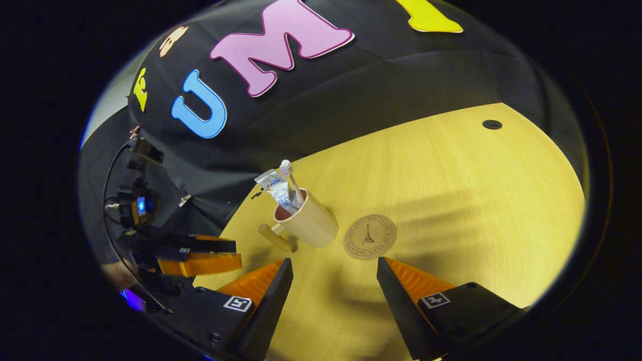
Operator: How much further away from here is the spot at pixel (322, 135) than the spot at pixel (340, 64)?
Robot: 228 mm.
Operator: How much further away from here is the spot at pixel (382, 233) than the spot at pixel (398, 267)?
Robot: 136 mm.
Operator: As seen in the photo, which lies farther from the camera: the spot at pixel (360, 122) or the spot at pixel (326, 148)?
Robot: The spot at pixel (326, 148).
